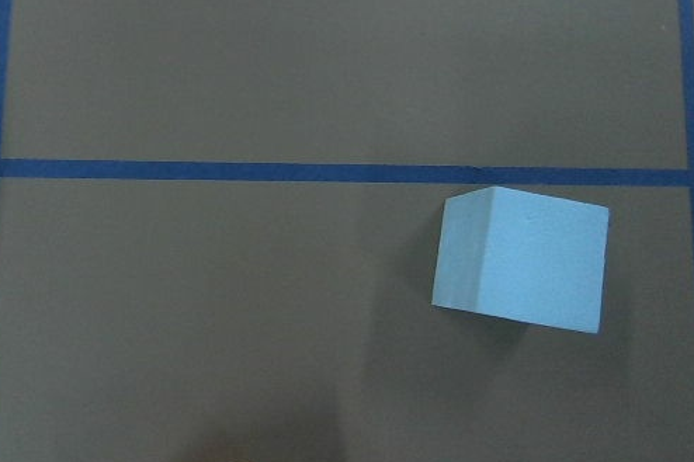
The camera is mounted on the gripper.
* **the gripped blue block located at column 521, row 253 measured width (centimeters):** 8.0
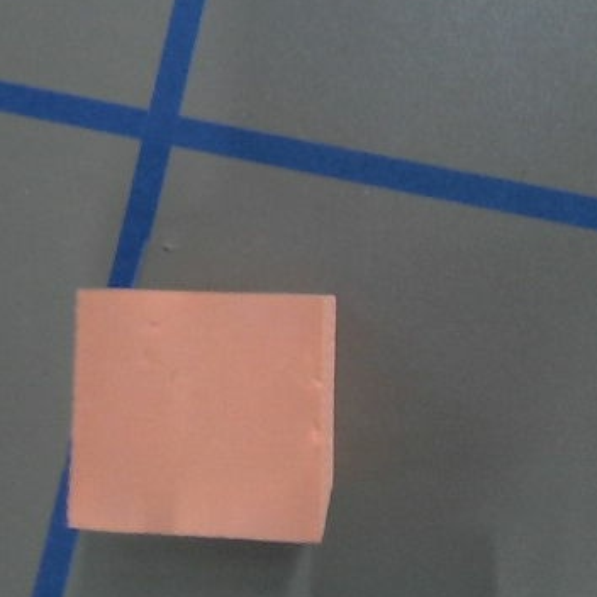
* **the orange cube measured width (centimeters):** 6.5
